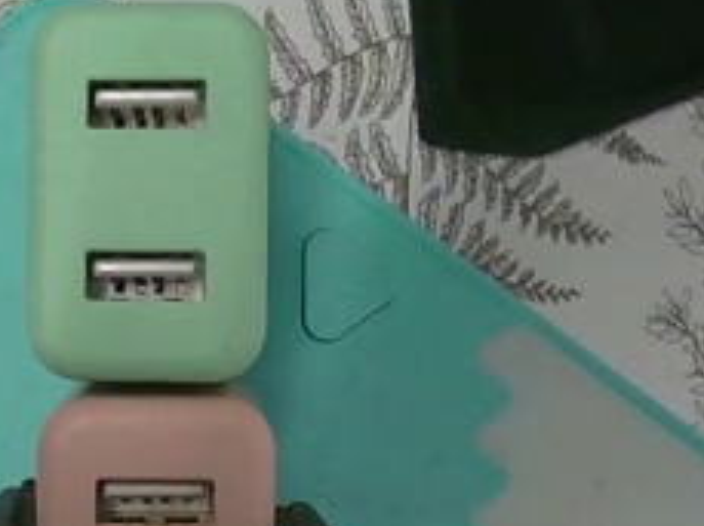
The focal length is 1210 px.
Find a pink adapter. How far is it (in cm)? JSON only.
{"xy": [158, 481], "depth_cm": 13.0}
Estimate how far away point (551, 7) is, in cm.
9.0
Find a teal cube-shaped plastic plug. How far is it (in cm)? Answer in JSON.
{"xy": [152, 90], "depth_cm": 12.8}
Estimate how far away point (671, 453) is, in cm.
18.3
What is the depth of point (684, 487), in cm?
18.4
